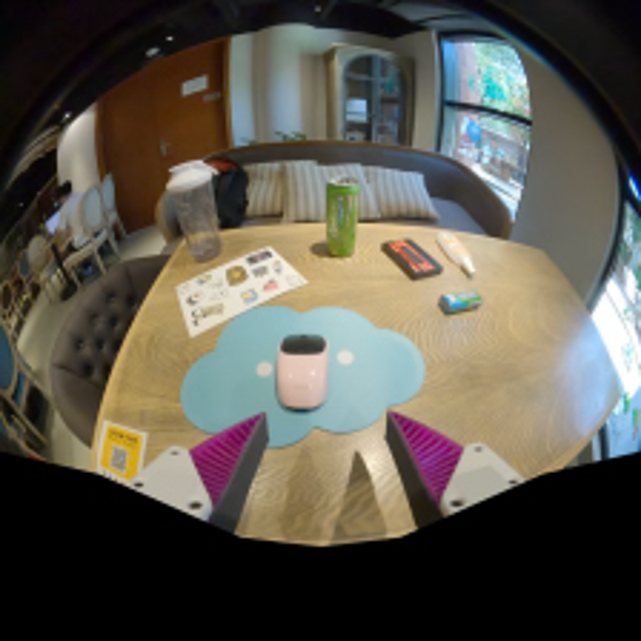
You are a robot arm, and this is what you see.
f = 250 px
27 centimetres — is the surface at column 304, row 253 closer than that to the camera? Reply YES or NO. NO
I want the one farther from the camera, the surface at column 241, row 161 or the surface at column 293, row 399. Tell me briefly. It would be the surface at column 241, row 161.
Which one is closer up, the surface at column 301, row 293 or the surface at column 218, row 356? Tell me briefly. The surface at column 218, row 356 is nearer the lens.
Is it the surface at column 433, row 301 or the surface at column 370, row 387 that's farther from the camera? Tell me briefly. The surface at column 433, row 301 lies farther out.
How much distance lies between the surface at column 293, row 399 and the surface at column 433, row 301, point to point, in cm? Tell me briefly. I'd say 28 centimetres.
